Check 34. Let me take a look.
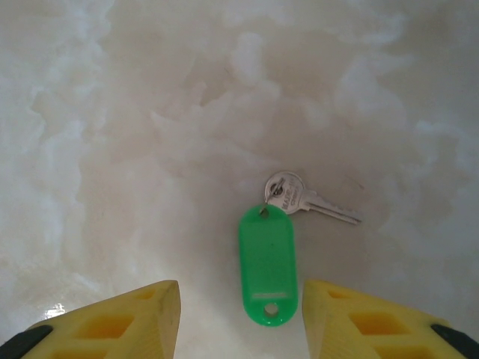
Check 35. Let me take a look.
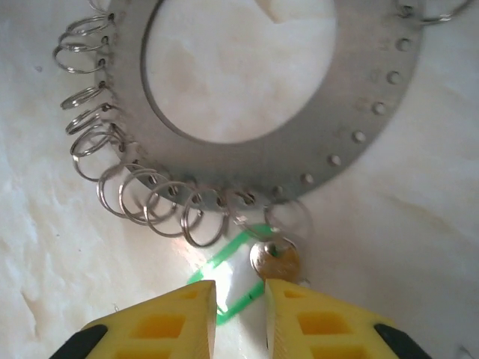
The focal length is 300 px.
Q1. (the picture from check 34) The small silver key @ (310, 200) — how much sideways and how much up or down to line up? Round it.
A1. 3 centimetres right; 1 centimetre up

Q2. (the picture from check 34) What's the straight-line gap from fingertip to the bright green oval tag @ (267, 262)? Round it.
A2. 3 centimetres

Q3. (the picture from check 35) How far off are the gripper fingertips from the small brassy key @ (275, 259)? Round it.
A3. 2 centimetres

